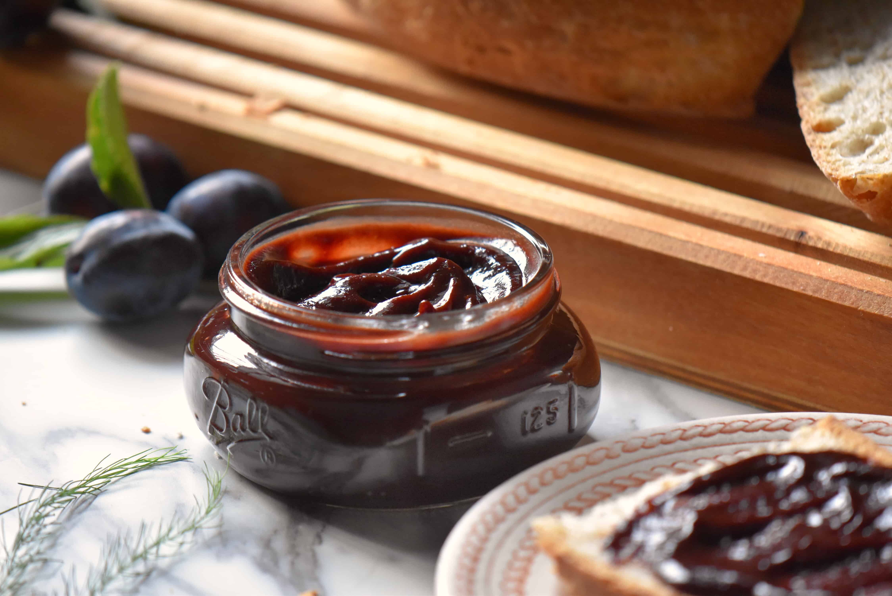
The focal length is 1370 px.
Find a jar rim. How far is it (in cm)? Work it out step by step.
Pixel: (374, 324)
Opposite edges: (218, 279), (556, 276)
Span in the image = sqrt((556 - 218)^2 + (279 - 276)^2) = 338 px
True span: about 6.6 cm
Depth = focal length * true span / span in the image = 1370 * 6.6 / 338 = 26.8 cm
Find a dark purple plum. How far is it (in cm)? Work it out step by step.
Pixel: (86, 188)
Opposite edges: (43, 191), (182, 166)
Span in the image = sqrt((182 - 43)^2 + (191 - 166)^2) = 141 px
True span: about 4.0 cm
Depth = focal length * true span / span in the image = 1370 * 4.0 / 141 = 38.9 cm
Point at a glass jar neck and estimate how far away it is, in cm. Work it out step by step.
Pixel: (391, 330)
Opposite edges: (227, 300), (559, 295)
Span in the image = sqrt((559 - 227)^2 + (300 - 295)^2) = 332 px
True span: about 6.5 cm
Depth = focal length * true span / span in the image = 1370 * 6.5 / 332 = 26.8 cm
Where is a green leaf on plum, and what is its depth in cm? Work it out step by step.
Pixel: (113, 145)
Opposite edges: (99, 79), (126, 207)
Span in the image = sqrt((126 - 99)^2 + (207 - 79)^2) = 131 px
True span: about 3.5 cm
Depth = focal length * true span / span in the image = 1370 * 3.5 / 131 = 36.6 cm
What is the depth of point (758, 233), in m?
0.332
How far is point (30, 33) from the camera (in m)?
0.449
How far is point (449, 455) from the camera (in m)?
0.267
